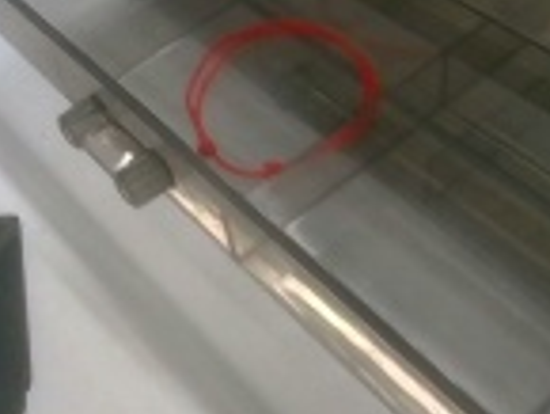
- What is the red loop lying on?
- A shiny grey surface
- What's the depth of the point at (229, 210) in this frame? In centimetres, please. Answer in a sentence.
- From the lens, the point at (229, 210) is about 16.4 cm away.
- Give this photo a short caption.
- Red cord loop on a grey surface
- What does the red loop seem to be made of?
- It seems to be made of thin cord or string.
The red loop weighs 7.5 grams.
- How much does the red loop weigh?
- The red loop weighs 7.5 grams.
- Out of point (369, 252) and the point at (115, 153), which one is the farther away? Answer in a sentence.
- Checking point (369, 252) against the point at (115, 153), the farther from the camera turns out to be point (369, 252).
